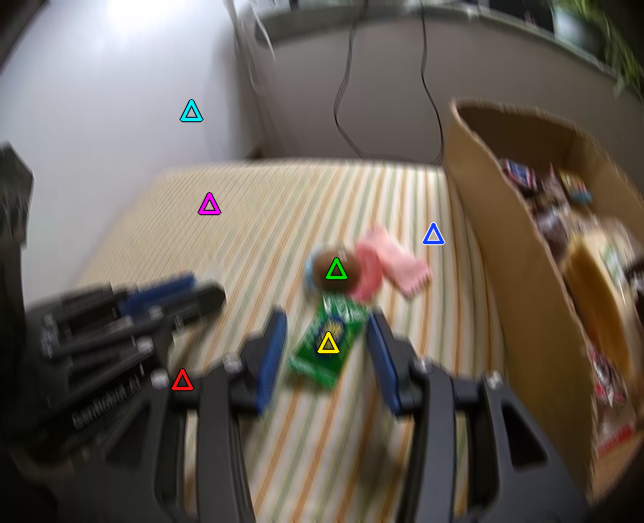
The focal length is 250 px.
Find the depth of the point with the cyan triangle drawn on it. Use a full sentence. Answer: From the lens, the point with the cyan triangle drawn on it is about 34 cm away.
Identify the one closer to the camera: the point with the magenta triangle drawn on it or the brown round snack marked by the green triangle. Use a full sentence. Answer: In the depth comparison of the point with the magenta triangle drawn on it and the brown round snack marked by the green triangle, the closer one is the brown round snack marked by the green triangle.
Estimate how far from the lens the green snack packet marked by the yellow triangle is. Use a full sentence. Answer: The z-distance from the camera to the green snack packet marked by the yellow triangle is 11 cm.
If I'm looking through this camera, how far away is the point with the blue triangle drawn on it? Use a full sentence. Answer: The point with the blue triangle drawn on it has a depth from the camera of 15 cm.
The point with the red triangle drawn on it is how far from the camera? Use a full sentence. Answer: The distance between the lens and the point with the red triangle drawn on it is 7 cm.
